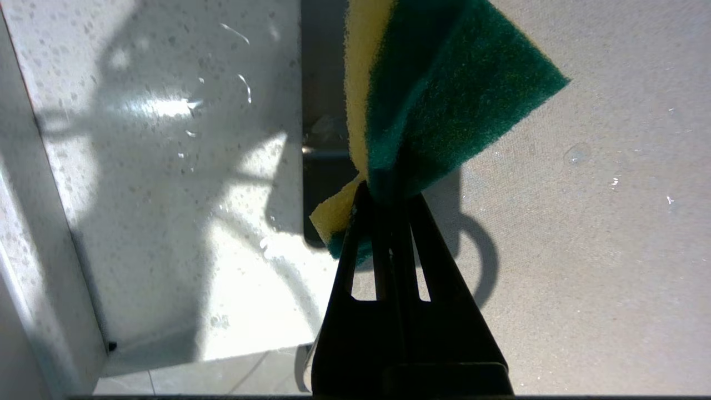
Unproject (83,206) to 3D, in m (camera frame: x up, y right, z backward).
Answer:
(-0.001, -0.187, -0.245)

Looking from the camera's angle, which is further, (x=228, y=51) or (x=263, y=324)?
(x=263, y=324)

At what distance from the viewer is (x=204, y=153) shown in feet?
0.838

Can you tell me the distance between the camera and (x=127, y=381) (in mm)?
305

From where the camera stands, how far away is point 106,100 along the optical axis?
0.745 ft

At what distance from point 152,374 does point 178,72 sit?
9.89 inches

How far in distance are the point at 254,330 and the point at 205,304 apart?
48 mm

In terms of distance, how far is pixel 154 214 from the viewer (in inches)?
10.27

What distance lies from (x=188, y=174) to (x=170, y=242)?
5.6cm

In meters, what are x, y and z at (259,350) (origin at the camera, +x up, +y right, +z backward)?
(-0.129, -0.085, -0.320)

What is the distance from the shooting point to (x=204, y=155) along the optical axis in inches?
10.07

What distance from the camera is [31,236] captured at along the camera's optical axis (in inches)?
8.91

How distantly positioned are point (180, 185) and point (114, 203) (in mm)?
45

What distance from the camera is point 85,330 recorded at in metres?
0.273

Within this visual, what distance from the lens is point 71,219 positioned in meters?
0.246

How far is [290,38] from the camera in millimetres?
247

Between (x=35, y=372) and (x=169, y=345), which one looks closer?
(x=35, y=372)

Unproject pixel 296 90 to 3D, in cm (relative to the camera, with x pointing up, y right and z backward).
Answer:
(8.2, -4.2, -25.8)

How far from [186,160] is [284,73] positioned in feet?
0.303

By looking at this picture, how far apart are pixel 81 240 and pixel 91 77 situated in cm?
11.4

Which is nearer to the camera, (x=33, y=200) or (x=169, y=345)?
(x=33, y=200)
